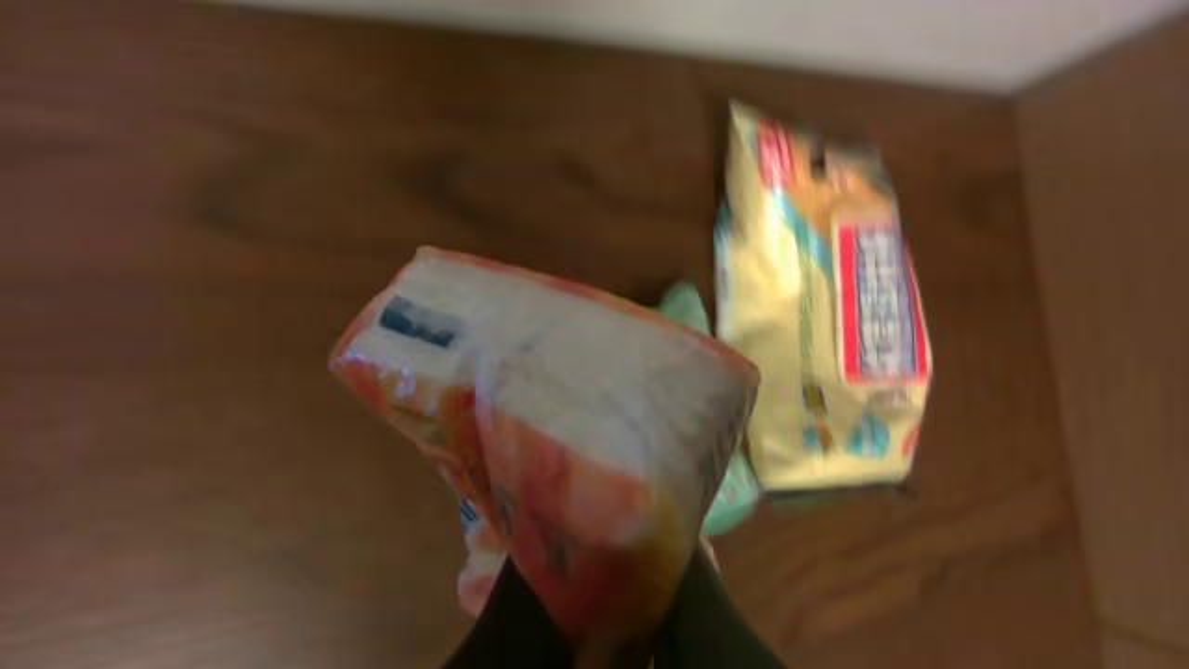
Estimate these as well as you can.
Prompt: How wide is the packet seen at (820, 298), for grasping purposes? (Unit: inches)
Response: 4.0

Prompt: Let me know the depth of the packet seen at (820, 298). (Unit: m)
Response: 0.327

